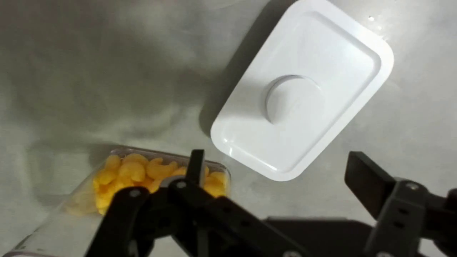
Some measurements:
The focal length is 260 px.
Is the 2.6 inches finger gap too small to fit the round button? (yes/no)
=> No.
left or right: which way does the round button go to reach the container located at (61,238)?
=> Left.
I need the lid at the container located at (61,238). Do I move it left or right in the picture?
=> Left.
